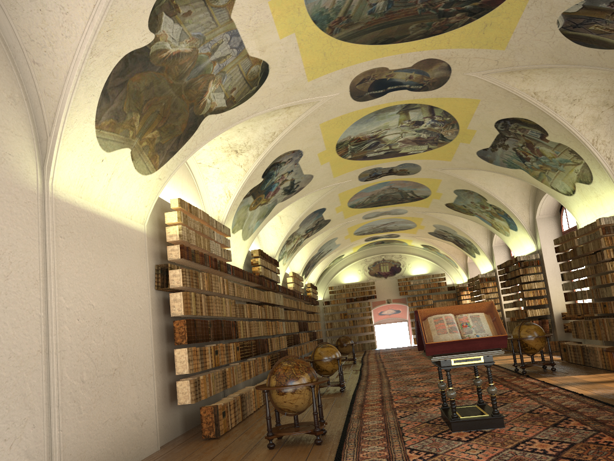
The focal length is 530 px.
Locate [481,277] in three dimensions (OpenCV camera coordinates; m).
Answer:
(9.48, 1.95, 28.92)

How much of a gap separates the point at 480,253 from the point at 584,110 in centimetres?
1764

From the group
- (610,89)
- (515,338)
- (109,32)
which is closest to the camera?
(109,32)

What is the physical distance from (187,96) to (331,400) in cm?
844

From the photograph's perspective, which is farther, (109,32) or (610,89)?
(610,89)

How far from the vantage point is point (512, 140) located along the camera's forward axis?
15.7 m

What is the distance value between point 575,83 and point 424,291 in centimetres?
2672

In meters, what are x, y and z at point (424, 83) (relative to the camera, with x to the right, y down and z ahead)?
(2.88, -3.88, 13.06)

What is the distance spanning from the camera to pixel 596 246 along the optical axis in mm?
13929

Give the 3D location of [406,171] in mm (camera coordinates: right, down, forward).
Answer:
(3850, -2704, 20626)

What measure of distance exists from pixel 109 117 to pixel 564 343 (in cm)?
1468

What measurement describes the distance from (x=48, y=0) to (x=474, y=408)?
8.84 m

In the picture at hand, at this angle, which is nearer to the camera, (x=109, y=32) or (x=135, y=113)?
(x=109, y=32)

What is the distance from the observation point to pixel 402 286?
39.1m

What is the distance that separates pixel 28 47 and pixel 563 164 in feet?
45.5

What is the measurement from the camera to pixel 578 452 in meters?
6.43

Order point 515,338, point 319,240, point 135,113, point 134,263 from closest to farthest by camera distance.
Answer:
point 135,113 < point 134,263 < point 515,338 < point 319,240

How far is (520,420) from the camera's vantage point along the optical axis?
28.2 feet

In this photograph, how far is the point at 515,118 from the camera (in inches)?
563

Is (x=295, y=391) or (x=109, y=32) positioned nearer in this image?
(x=109, y=32)

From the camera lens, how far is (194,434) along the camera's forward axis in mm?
10851

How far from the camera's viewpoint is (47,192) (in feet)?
23.8

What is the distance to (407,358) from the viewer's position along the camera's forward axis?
25.6m
